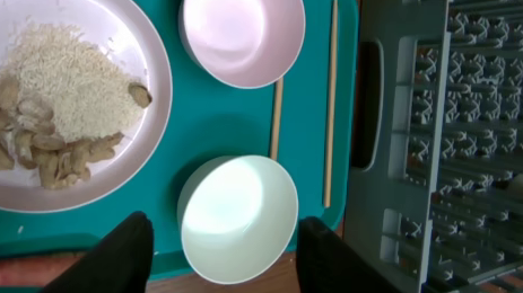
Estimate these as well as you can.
Would the centre of the photo get closer to the carrot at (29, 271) if the carrot were nudged slightly rightward?
Answer: Yes.
Would someone who claims the carrot lies left of the image centre be mistaken?
Answer: No.
